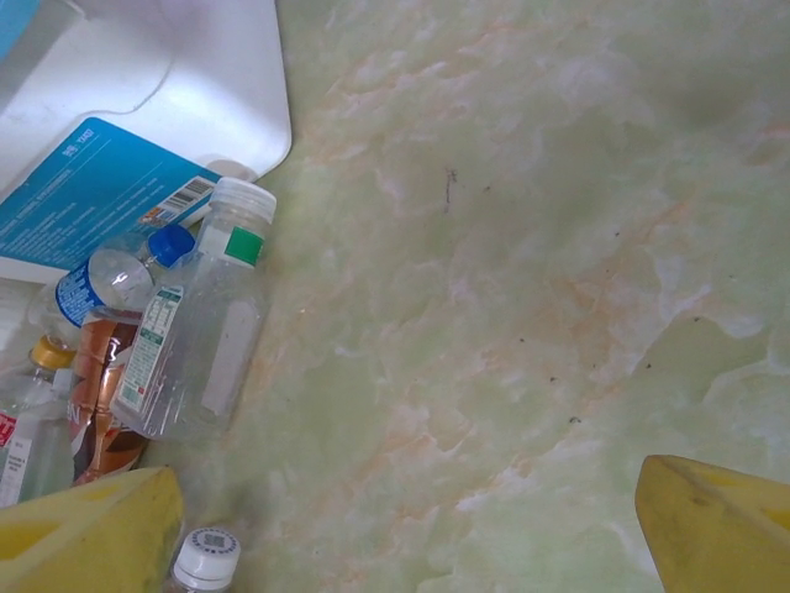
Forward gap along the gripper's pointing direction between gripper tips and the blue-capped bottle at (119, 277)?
about 261 mm
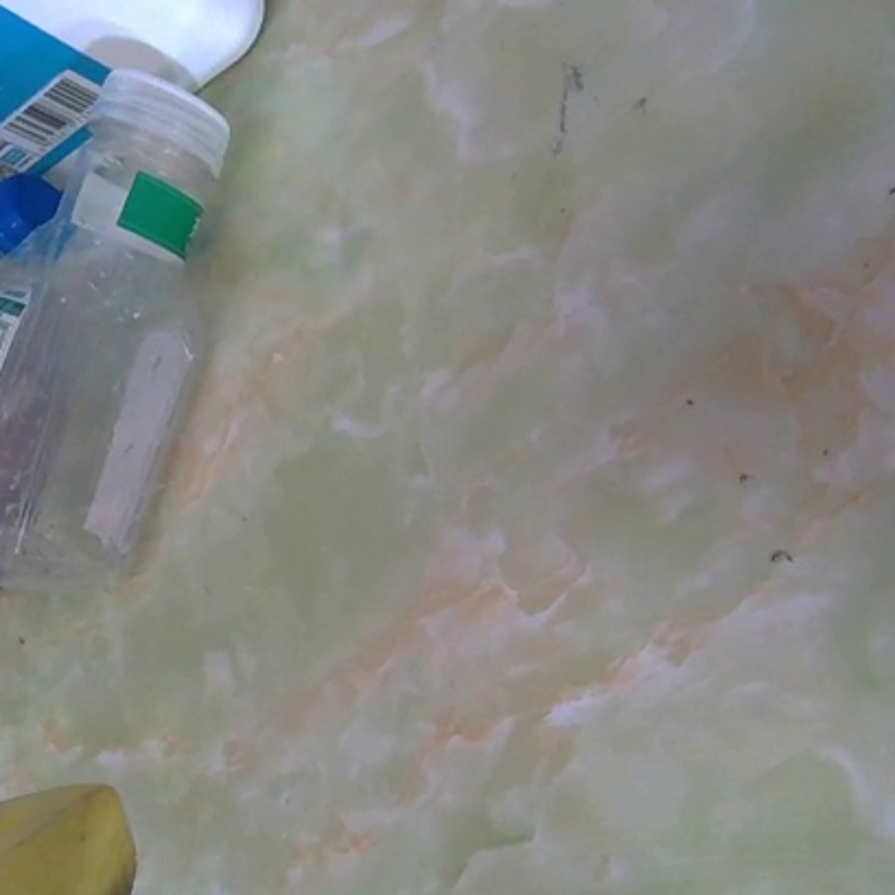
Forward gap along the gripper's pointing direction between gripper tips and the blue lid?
about 258 mm
